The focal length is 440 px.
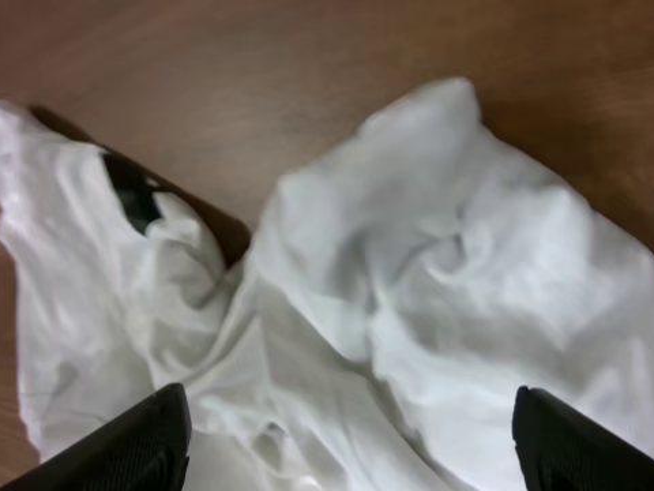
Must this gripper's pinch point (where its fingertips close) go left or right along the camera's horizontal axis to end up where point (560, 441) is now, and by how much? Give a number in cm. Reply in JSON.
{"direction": "right", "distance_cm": 3.3}

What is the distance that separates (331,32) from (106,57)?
0.178 meters

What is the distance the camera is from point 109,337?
316 millimetres

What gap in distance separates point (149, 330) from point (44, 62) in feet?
0.751

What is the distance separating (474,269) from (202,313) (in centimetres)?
15.7

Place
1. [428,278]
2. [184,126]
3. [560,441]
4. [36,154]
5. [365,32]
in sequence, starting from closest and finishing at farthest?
[560,441] → [428,278] → [365,32] → [184,126] → [36,154]

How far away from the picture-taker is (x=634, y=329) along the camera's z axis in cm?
14.2

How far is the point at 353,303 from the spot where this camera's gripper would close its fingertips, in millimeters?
100

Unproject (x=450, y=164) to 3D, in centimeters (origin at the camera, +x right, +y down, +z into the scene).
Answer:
(4.8, -3.1, 16.7)

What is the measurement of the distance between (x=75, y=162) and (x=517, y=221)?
28.7cm

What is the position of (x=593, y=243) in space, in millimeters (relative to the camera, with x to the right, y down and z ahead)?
(91, -1, 144)

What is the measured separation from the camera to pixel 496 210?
16.1 centimetres

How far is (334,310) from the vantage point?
19.7cm

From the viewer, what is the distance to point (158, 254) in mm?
264

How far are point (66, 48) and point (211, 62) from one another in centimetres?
14.7

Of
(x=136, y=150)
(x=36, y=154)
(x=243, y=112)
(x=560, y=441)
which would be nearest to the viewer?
(x=560, y=441)

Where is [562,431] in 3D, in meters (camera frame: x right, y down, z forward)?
(0.040, 0.032, 0.072)

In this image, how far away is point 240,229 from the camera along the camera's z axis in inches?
10.17

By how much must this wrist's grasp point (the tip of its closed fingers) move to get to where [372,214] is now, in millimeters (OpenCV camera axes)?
(12, -47, 88)

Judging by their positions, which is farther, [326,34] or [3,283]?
[3,283]

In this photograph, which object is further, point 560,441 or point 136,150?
point 136,150

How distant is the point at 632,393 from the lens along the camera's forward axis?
0.466ft

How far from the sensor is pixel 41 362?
1.203 feet

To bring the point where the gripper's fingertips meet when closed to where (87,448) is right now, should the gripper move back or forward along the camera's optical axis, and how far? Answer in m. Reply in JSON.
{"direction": "back", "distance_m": 0.027}

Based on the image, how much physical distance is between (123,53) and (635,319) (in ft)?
1.057

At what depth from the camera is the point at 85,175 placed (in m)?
0.303

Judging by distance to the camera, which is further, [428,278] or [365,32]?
[365,32]
